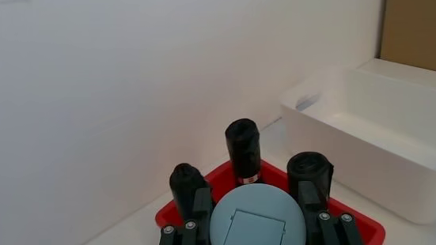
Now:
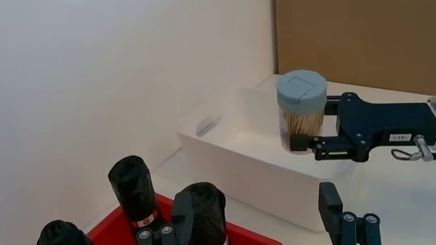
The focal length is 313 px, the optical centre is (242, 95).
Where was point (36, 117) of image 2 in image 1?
[165, 74]
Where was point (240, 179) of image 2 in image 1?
[340, 157]
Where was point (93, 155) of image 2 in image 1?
[204, 114]
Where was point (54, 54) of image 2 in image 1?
[184, 20]
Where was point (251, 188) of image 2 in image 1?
[349, 168]
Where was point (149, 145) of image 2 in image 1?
[250, 112]
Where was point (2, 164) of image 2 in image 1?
[138, 111]
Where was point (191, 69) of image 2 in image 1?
[296, 45]
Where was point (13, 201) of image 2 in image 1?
[143, 142]
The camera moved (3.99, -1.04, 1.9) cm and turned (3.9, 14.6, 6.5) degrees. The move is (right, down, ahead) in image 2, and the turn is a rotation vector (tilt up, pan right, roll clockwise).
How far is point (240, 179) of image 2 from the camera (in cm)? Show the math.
Same point in image 1: (340, 157)
Lens distortion: small
Without the rotation = (340, 157) rotated by (-3.9, -14.6, -6.5) degrees = (265, 169)
Disparity in x = 265 - 240 = 25 px
Pixels from centre = 265 - 242 = 23 px
Depth = (focal length × move right - pixels from centre × move ahead) / disparity = (313 × 3.99 - 23 × 1.9) / 25 = (1248.87 - 43.7) / 25 = 1205.17 / 25 = 48.2 cm
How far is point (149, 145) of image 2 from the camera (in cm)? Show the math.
Same point in image 1: (250, 112)
Lens distortion: small
Without the rotation = (250, 112) rotated by (-3.9, -14.6, -6.5) degrees = (172, 138)
Disparity in x = 172 - 149 = 23 px
Pixels from centre = 172 - 242 = -70 px
Depth = (focal length × move right - pixels from centre × move ahead) / disparity = (313 × 3.99 - (-70) × 1.9) / 23 = (1248.87 - (-133)) / 23 = 1381.87 / 23 = 60.1 cm
